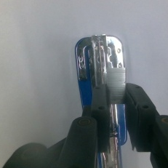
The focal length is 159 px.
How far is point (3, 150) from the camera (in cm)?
19.8
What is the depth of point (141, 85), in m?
0.198
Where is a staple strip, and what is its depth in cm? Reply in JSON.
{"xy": [116, 82], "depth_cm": 10.5}
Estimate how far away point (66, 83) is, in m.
0.195
